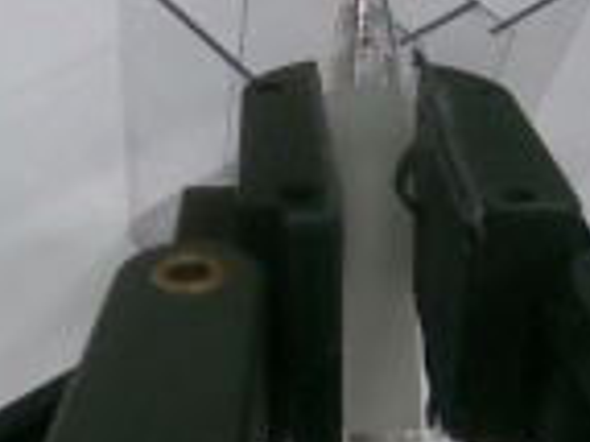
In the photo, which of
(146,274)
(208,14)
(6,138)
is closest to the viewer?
(146,274)

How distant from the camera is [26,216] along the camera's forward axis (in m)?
0.275

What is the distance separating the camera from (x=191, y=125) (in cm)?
20.8

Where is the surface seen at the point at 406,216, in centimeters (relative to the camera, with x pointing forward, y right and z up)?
(11.1, 1.4, 0.1)

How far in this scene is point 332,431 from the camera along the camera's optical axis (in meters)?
0.090

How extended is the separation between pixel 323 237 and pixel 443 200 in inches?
0.64

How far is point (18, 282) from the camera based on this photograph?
26.0 cm

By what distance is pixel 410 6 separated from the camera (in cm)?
24.6

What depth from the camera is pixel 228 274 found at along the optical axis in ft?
0.262

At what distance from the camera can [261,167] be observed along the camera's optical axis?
9.4cm

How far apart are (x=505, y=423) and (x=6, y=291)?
7.79 inches

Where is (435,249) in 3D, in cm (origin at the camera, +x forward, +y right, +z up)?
(9.8, 1.5, -0.3)

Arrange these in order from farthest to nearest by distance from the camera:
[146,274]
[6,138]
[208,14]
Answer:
[6,138], [208,14], [146,274]

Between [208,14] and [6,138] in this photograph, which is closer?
[208,14]

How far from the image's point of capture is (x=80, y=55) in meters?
0.322

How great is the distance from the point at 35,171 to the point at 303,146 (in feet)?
0.681

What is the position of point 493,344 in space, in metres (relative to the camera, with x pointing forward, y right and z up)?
(0.088, 0.019, -0.012)

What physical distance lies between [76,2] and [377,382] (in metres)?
0.269

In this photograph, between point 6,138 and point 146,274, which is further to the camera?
point 6,138

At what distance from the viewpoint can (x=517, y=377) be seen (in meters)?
0.089

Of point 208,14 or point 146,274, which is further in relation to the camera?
point 208,14

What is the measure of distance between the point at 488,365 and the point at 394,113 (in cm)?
4.1
